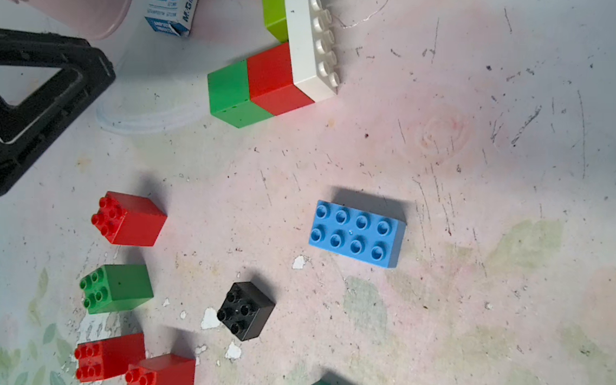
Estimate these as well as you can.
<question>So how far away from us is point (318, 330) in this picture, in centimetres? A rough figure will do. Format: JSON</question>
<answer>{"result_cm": 28}</answer>
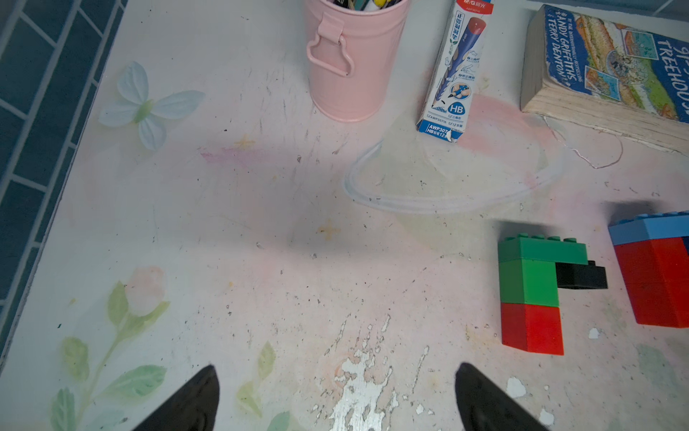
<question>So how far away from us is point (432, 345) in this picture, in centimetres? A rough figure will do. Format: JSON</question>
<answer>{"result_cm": 24}</answer>
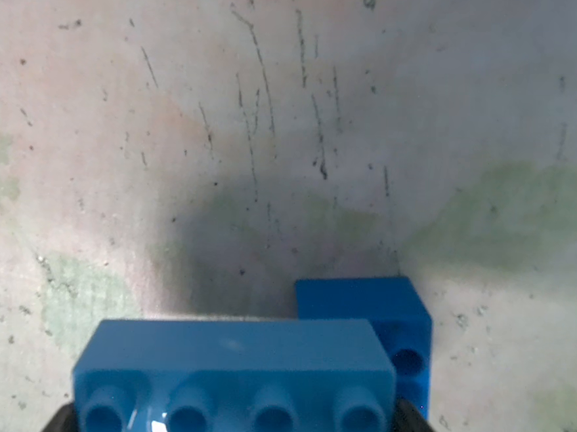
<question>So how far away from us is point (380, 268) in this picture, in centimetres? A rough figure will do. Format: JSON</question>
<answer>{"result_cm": 13}</answer>
